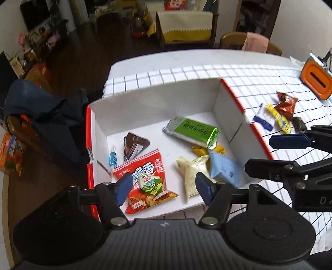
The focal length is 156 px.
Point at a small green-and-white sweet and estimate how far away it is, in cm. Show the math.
Pixel: (150, 183)
Endpoints: (137, 181), (162, 187)
Apparent size = sqrt((162 - 137)**2 + (187 - 181)**2) = 26 px
True size ~ 4.4 cm
Depth = focal length * true size / apparent size = 156 * 4.4 / 26 = 26.4 cm
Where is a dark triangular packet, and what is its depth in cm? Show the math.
Pixel: (135, 145)
Endpoints: (124, 137), (139, 153)
Apparent size = sqrt((139 - 124)**2 + (153 - 137)**2) = 22 px
True size ~ 4.5 cm
Depth = focal length * true size / apparent size = 156 * 4.5 / 22 = 31.9 cm
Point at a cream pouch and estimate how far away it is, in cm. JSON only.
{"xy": [190, 172], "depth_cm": 25.9}
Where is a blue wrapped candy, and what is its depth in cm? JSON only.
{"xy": [113, 159], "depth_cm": 31.0}
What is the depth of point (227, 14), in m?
1.505
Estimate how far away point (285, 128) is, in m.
0.338
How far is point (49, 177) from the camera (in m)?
1.009
